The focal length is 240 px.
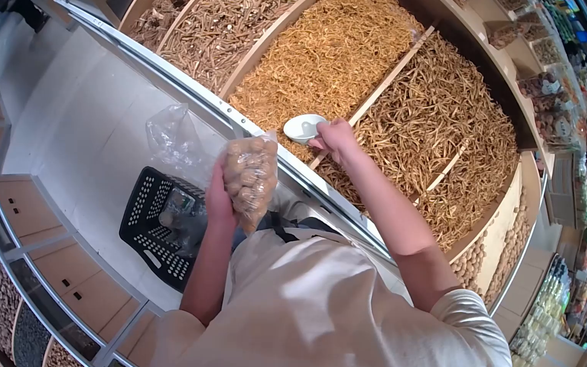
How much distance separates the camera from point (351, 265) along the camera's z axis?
0.358 meters

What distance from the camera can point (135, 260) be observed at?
126.1cm

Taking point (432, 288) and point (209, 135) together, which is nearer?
point (432, 288)

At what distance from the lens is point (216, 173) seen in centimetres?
43.6

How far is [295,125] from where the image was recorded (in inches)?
23.89

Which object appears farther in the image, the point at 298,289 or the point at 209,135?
the point at 209,135

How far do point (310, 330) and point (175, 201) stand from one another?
48.49 inches

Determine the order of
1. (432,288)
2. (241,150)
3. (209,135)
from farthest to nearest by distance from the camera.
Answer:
(209,135), (241,150), (432,288)

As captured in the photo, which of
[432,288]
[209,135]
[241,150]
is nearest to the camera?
[432,288]

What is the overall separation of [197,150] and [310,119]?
319mm

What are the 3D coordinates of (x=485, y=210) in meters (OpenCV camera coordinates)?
(0.678, 0.071, 0.615)

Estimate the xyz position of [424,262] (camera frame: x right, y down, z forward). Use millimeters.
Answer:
(214, 123, 321)

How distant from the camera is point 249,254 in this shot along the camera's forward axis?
20.86 inches

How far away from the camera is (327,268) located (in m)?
0.344

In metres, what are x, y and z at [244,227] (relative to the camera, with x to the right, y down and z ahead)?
(-0.100, 0.089, 0.466)

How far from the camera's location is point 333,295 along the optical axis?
30.2cm

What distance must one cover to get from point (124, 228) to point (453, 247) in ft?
4.472

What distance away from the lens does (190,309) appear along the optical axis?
14.50 inches

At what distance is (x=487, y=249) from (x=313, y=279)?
0.930 meters

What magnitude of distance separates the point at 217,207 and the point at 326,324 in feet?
0.939

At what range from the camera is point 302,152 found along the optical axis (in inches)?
25.71

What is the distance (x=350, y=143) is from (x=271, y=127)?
0.252 meters

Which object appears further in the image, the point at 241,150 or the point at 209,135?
the point at 209,135
